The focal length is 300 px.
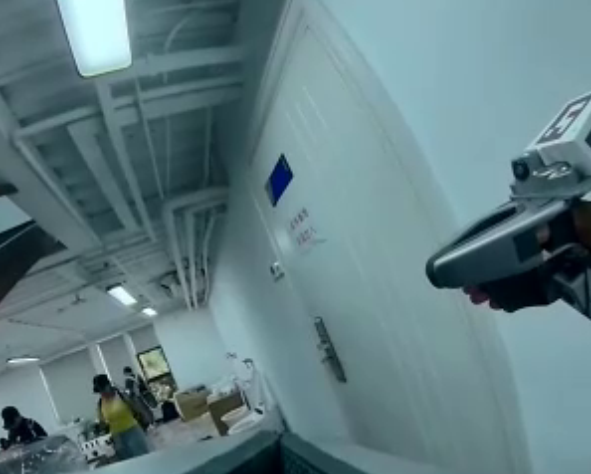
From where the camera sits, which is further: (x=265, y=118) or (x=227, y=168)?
(x=227, y=168)

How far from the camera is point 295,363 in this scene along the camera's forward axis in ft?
6.739

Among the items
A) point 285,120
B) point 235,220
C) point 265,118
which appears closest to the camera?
point 285,120

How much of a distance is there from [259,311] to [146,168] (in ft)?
4.863

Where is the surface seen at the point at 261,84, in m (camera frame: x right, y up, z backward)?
(-0.136, 0.654, -1.237)

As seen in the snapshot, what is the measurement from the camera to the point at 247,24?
123.3cm

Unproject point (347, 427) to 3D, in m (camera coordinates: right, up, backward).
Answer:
(0.316, -1.086, -1.498)

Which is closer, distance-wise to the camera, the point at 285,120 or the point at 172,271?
the point at 285,120

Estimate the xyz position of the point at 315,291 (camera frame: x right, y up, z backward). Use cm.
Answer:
(9.5, -25.6, -139.0)

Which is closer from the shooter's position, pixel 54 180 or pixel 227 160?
pixel 54 180

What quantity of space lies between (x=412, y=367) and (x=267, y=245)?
3.779 feet

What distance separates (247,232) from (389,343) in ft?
4.536

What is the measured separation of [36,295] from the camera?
9.110ft

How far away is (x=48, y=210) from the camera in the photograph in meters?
1.575

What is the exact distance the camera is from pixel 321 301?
4.503ft

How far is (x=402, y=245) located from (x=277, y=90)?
79.7 centimetres

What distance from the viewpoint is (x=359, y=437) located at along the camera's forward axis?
138.4 cm

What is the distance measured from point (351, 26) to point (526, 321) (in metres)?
0.836

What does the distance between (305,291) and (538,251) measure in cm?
135.6

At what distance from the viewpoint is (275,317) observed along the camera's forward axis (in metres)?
2.161

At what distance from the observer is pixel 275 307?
208.1 cm

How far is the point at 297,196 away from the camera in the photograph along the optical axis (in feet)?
4.231

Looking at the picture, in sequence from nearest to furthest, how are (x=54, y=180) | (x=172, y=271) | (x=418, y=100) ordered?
(x=418, y=100) < (x=54, y=180) < (x=172, y=271)
